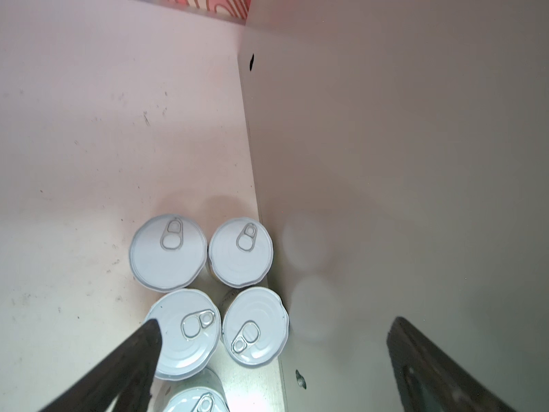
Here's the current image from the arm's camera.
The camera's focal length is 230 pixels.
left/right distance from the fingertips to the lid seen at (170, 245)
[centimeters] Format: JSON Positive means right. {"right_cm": -10.7}
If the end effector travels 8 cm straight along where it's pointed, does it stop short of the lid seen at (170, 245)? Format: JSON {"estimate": true}
